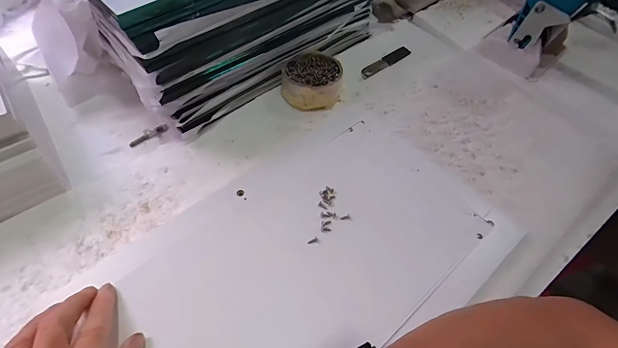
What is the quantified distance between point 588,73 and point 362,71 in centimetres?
34.7

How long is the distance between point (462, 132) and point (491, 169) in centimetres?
6.5

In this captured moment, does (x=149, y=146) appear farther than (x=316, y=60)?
No

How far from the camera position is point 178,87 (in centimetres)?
39.0

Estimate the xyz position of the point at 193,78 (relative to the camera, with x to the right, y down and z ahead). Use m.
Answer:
(-0.136, -0.112, 0.396)

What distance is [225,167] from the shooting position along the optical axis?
419mm

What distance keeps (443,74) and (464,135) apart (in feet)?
0.42

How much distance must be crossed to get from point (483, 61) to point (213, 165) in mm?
473

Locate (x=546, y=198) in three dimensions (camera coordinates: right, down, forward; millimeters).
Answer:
(288, 30, 409)

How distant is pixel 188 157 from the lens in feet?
1.38

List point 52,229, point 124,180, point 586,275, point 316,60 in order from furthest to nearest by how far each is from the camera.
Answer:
point 586,275, point 316,60, point 124,180, point 52,229

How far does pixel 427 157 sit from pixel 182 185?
1.008ft

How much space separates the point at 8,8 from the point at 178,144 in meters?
0.45

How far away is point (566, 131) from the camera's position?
0.47m

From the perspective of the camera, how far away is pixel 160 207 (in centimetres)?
38.2

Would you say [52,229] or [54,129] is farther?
[54,129]

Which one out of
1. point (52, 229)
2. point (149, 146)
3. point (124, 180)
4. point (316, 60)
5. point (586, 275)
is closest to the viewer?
point (52, 229)

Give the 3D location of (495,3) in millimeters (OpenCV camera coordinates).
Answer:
(365, -333, 657)

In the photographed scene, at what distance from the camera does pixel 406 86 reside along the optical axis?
0.52 meters

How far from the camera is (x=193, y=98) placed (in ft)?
1.36

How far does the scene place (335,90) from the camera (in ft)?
1.53

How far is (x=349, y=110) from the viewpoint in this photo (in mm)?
485

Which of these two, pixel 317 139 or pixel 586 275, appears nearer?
pixel 317 139
